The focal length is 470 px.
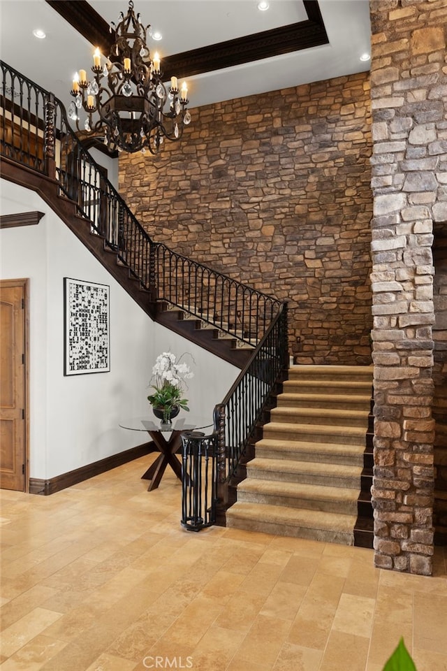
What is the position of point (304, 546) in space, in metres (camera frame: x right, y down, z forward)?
(0.63, 1.66, 3.68)

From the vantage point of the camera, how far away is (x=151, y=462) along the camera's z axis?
6.21 metres

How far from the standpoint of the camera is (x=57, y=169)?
17.1ft

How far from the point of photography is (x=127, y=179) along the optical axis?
28.9ft

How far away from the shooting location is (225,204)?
8.01 meters

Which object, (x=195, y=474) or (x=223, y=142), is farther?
(x=223, y=142)

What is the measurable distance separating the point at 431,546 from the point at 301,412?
2.04m

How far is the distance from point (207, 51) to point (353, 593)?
6825 mm

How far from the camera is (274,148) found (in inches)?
303

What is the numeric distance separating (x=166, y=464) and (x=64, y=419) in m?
1.21

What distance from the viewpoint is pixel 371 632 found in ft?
8.47

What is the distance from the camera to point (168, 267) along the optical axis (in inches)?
323

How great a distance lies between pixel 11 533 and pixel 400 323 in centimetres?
354

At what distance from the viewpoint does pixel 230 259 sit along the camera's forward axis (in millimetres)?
7938

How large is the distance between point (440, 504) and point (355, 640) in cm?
165

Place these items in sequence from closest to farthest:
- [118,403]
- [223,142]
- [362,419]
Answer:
[362,419], [118,403], [223,142]

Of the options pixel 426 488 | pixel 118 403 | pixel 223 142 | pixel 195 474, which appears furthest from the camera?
pixel 223 142

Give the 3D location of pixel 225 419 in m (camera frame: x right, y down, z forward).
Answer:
(0.02, 0.77, 4.28)

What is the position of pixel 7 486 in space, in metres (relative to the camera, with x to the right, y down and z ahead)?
(-2.33, 1.62, 5.04)

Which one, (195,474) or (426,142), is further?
(195,474)

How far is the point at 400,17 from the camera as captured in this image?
3.42m

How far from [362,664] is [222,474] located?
201cm
